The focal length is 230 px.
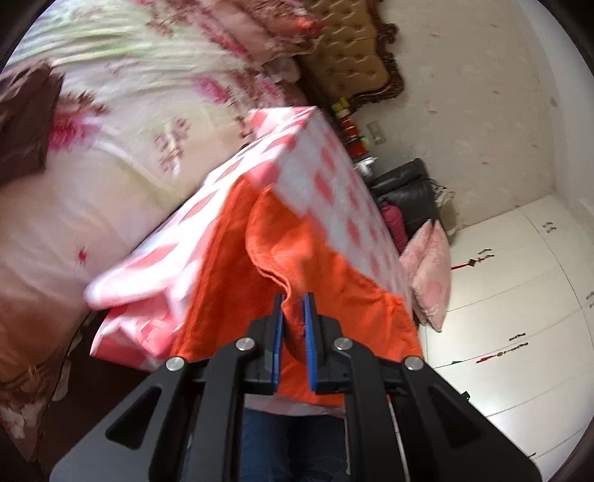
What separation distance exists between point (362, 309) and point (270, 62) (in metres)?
1.250

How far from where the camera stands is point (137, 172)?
12.14 inches

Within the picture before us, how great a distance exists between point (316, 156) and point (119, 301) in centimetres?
37.8

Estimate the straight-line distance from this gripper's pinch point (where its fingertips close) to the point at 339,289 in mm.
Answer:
128

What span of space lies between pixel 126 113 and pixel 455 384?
1.759 meters

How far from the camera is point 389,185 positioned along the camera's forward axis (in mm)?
1420

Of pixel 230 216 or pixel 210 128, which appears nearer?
pixel 230 216

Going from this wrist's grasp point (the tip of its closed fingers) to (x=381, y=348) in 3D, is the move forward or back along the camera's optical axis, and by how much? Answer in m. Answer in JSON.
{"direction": "forward", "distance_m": 0.125}

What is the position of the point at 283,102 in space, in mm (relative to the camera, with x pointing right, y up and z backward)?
(-64, 687, -956)

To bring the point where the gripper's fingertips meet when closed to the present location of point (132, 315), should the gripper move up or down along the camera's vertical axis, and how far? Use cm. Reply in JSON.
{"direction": "down", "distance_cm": 2.9}

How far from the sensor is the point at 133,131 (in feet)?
1.007

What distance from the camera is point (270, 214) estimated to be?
19.6 cm

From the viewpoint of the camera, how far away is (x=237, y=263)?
17.0cm

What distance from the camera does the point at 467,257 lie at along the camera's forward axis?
4.865 ft

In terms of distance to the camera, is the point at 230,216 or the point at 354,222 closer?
the point at 230,216

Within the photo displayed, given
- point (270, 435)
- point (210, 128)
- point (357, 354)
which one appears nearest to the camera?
point (357, 354)

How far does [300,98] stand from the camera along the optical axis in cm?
121.6

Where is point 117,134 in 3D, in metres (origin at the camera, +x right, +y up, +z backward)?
(-0.317, 0.194, -0.276)

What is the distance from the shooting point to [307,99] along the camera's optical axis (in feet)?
4.364

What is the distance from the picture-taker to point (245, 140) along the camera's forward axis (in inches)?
23.87

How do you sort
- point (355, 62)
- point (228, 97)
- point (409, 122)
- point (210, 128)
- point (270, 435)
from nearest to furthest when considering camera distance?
point (270, 435) < point (210, 128) < point (228, 97) < point (355, 62) < point (409, 122)

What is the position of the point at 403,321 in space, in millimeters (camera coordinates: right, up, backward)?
(165, -120, -312)

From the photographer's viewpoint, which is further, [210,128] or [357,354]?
[210,128]

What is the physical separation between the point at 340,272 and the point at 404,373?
201mm

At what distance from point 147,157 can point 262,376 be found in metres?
0.423

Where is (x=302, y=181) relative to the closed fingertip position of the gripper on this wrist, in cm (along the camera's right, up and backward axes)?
(0.8, 12.2, -18.2)

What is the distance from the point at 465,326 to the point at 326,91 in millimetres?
1816
